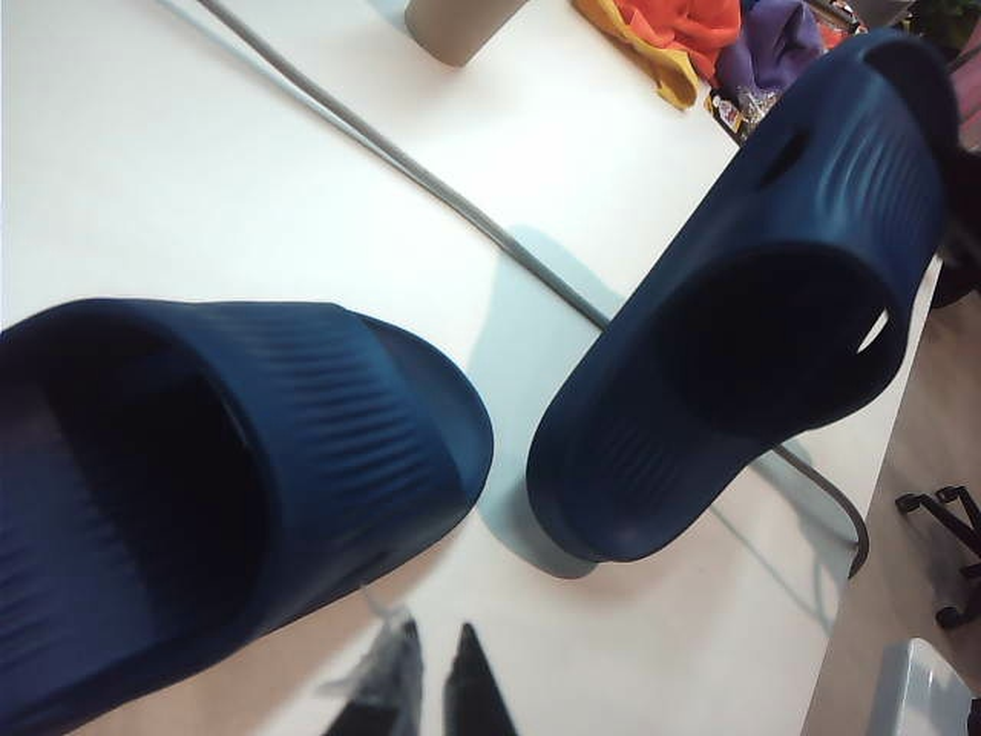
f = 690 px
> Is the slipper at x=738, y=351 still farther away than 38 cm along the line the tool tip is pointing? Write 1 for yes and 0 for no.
0
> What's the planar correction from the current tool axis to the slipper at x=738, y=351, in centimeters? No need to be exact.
The alignment correction needed for the slipper at x=738, y=351 in the gripper frame is 12 cm to the right and 7 cm down.
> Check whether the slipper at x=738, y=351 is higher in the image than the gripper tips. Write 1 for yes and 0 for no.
1.
